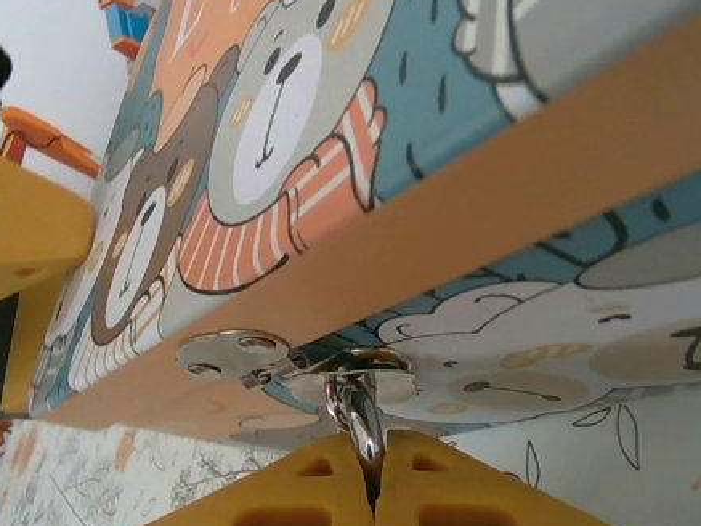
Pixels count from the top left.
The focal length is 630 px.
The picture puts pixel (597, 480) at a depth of 4.2 inches.
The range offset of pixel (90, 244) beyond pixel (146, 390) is 1.8 inches.
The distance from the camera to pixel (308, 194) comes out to 2.5 inches.
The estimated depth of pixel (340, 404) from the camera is 3.6 inches.
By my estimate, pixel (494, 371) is 3.8 inches from the camera.
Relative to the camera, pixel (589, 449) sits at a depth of 4.3 inches.
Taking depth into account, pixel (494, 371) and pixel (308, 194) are 1.9 inches apart.
